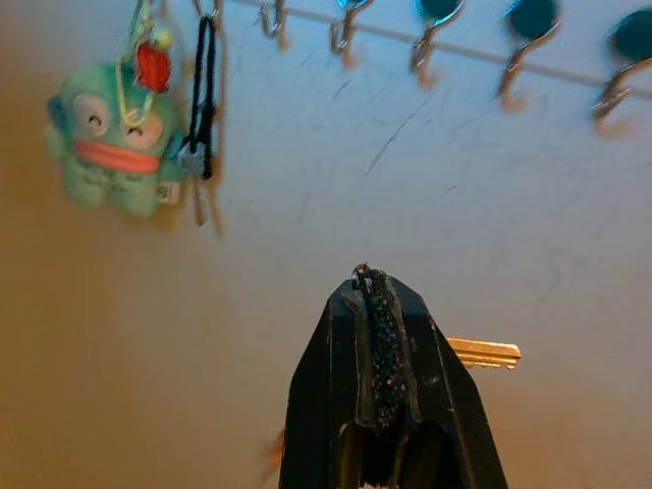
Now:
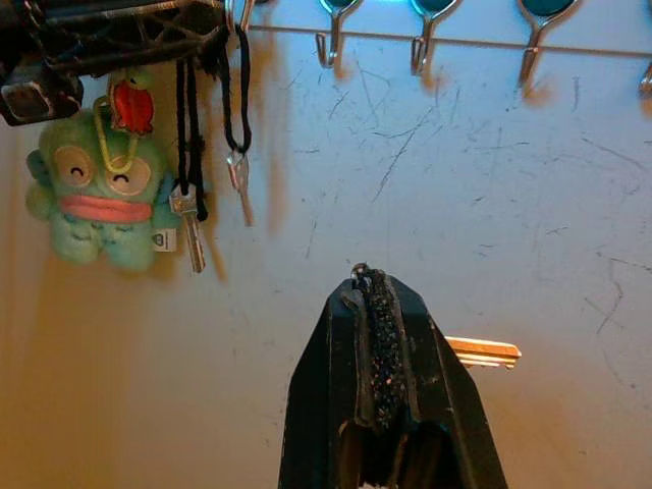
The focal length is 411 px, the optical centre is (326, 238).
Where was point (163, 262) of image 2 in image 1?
[165, 212]
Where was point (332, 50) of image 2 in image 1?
[343, 38]
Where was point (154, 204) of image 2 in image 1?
[163, 158]
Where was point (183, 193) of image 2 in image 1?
[192, 151]
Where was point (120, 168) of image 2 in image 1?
[135, 121]
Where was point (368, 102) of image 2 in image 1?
[369, 90]
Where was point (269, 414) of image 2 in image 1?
[249, 357]
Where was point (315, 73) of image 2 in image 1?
[325, 57]
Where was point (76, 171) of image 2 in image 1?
[95, 120]
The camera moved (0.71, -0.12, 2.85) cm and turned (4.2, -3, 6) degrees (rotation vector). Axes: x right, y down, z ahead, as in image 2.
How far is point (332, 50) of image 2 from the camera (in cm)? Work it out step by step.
Same point in image 1: (343, 38)
Lens distortion: small
Corrected for the turn = (343, 38) rotated by (-4.2, 3, -6) degrees = (345, 72)
Parallax in y = 72 − 50 = 22 px
Pixels from centre = 72 − 238 = -166 px
Depth = (focal length × move down − pixels from centre × move ahead) ÷ parallax = (411 × (-0.12) − (-166) × 2.85) ÷ 22 = (-49.32 − (-473.1)) ÷ 22 = 423.78 ÷ 22 = 19.3 cm
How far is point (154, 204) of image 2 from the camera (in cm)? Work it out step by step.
Same point in image 1: (163, 158)
Lens distortion: small
Corrected for the turn = (163, 158) rotated by (-4.2, 3, -6) degrees = (183, 206)
Parallax in x = 183 − 154 = 29 px
Pixels from centre = 183 − 326 = -143 px
Depth = (focal length × move right − pixels from centre × move ahead) ÷ parallax = (411 × 0.71 − (-143) × 2.85) ÷ 29 = (291.81 − (-407.55)) ÷ 29 = 699.36 ÷ 29 = 24.1 cm
